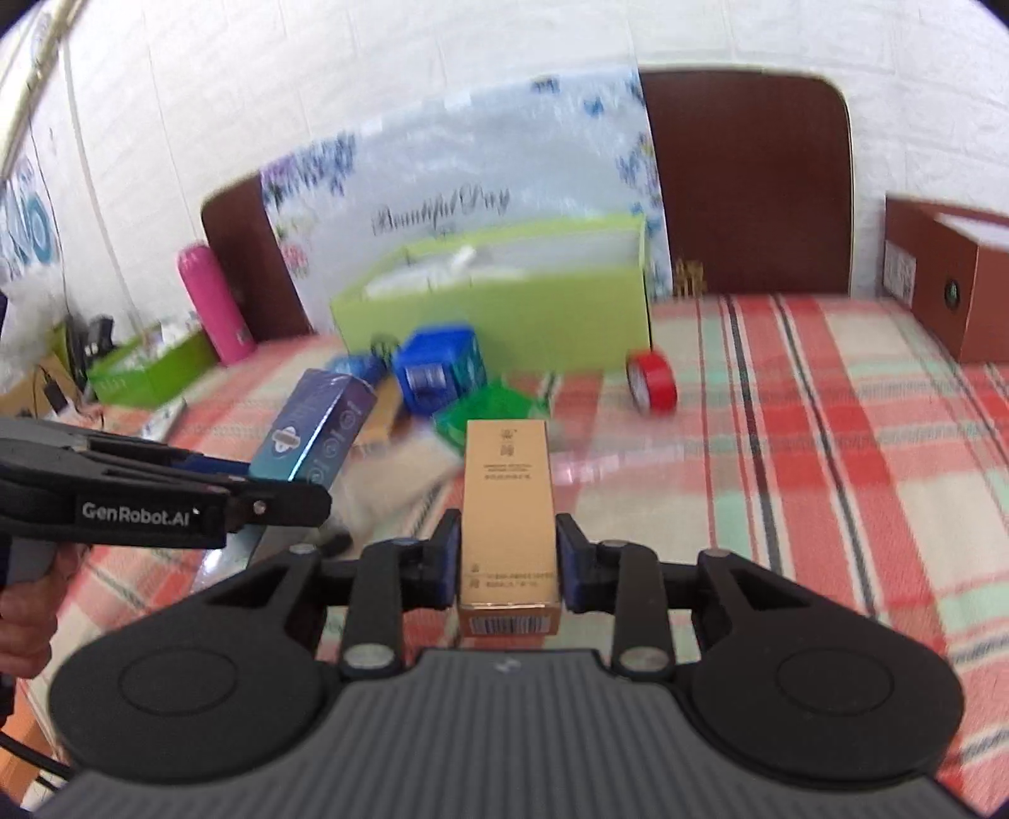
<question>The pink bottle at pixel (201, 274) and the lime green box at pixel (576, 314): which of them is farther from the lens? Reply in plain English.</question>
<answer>Between the pink bottle at pixel (201, 274) and the lime green box at pixel (576, 314), the greater distance from the camera belongs to the pink bottle.</answer>
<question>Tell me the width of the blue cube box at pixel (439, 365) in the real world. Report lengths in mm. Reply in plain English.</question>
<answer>The width of the blue cube box at pixel (439, 365) is 68mm.</answer>
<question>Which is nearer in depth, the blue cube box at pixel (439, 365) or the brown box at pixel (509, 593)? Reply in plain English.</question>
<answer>Checking the blue cube box at pixel (439, 365) against the brown box at pixel (509, 593), the one with less depth is the brown box.</answer>
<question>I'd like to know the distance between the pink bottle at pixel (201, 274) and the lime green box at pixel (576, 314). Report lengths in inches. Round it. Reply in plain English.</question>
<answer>The pink bottle at pixel (201, 274) and the lime green box at pixel (576, 314) are 22in apart.</answer>
